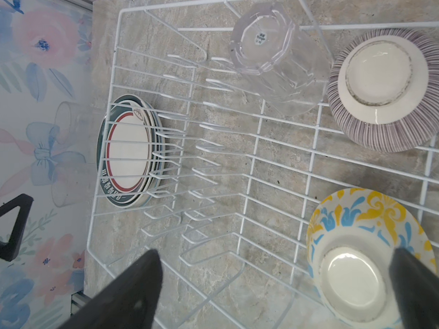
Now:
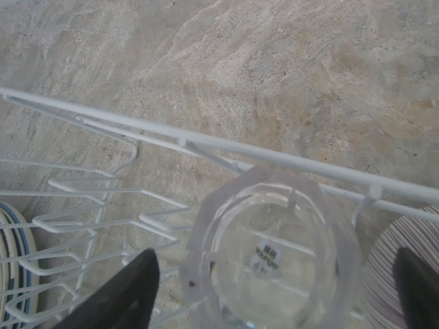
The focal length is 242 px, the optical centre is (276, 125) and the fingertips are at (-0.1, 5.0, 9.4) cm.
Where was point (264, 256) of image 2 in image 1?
[259, 37]
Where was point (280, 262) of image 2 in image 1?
[266, 38]
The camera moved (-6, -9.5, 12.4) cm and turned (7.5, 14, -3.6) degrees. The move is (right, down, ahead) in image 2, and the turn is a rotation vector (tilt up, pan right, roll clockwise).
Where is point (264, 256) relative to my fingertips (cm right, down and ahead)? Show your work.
In image 1: (259, 37)
Lens distortion: small, but non-square pixels can throw off triangulation
Depth ~ 9.2 cm
Right of the camera ~ -0.4 cm
Down from the camera ~ 4.7 cm
Offset = (right, down, depth) - fingertips = (-0.4, 4.7, 9.2) - (-0.1, 5.0, 9.4) = (-0.3, -0.3, -0.2) cm
Would the fingertips close on that exact spot? yes
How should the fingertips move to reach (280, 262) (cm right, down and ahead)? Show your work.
In image 1: (266, 38)
Lens distortion: small, but non-square pixels can throw off triangulation
Depth ~ 9.0 cm
Right of the camera ~ 0.1 cm
Down from the camera ~ 4.8 cm
Offset = (right, down, depth) - fingertips = (0.1, 4.8, 9.0) - (-0.1, 5.0, 9.4) = (0.2, -0.2, -0.4) cm
Would the fingertips close on that exact spot? yes
